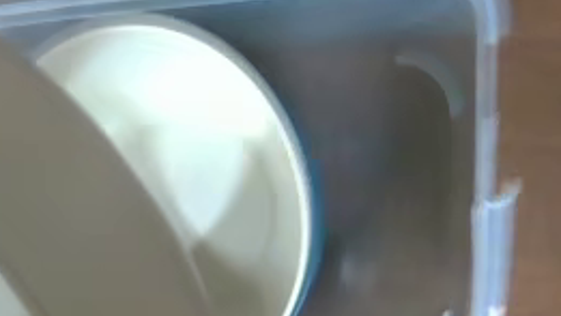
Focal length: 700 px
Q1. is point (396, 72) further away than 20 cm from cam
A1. yes

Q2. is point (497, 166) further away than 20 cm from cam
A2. yes

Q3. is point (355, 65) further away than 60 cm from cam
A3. no

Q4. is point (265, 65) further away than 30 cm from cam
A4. yes

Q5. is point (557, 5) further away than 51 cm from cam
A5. no

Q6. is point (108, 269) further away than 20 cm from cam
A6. no

